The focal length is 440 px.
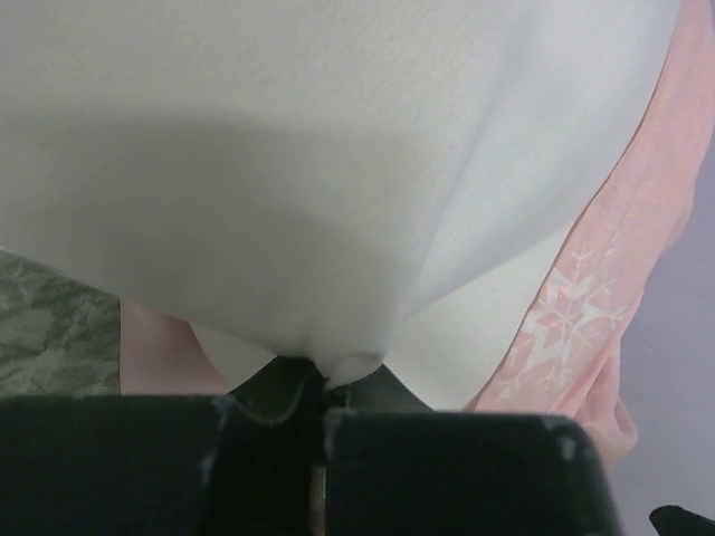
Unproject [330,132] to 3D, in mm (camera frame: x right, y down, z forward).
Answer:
(-7, -39, 123)

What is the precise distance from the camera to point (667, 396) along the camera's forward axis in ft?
1.757

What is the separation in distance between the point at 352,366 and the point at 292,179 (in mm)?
56

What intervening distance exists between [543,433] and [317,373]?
2.58 inches

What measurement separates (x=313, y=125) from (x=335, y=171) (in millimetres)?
14

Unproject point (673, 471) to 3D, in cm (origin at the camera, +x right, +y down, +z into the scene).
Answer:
(38.9, 24.6, 53.0)

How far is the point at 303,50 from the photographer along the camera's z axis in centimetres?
12.1

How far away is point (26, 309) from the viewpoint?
18.4cm

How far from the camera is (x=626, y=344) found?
56.6cm

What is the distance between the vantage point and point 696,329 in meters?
0.518

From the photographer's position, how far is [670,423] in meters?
0.533

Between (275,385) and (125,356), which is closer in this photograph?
(275,385)

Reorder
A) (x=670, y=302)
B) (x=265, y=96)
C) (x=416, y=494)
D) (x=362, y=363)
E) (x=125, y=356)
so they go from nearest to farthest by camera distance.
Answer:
(x=416, y=494) → (x=362, y=363) → (x=265, y=96) → (x=125, y=356) → (x=670, y=302)

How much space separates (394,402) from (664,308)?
1.963ft

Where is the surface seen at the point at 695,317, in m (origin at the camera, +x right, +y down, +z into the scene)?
(0.408, 0.056, 0.519)

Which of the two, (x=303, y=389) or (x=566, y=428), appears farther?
(x=303, y=389)

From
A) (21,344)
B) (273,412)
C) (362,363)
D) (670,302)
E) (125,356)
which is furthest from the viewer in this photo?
(670,302)

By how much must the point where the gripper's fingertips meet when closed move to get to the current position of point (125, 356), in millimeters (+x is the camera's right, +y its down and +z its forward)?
(-105, 24, 60)

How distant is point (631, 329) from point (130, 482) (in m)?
0.653

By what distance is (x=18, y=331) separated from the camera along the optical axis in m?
0.183

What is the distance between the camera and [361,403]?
76 millimetres

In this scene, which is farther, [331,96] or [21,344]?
[21,344]

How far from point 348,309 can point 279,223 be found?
0.031 m

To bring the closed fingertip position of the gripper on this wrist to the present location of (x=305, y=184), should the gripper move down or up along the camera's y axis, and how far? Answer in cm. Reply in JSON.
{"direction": "up", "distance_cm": 4.2}

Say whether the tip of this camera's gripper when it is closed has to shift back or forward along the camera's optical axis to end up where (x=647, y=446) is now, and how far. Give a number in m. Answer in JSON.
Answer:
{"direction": "forward", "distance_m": 0.399}

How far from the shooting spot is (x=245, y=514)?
4.5 centimetres

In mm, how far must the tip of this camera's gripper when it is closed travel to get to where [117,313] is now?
127
